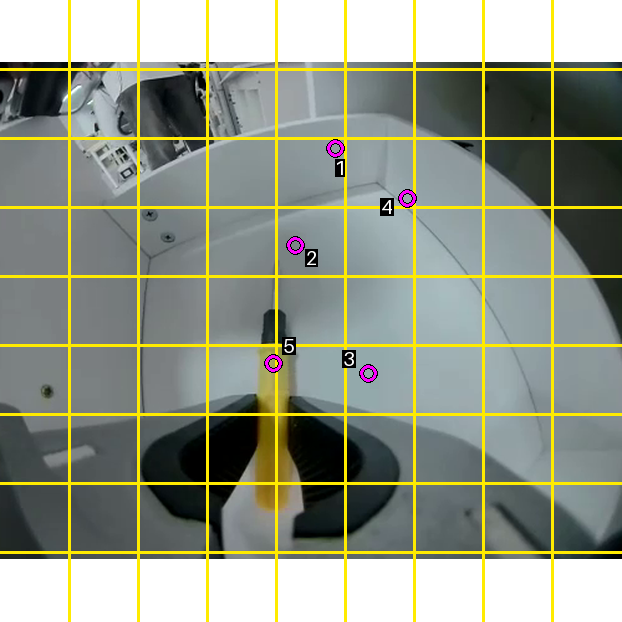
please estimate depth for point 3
4.9 inches

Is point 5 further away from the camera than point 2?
no

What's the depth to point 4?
6.8 inches

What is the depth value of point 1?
6.0 inches

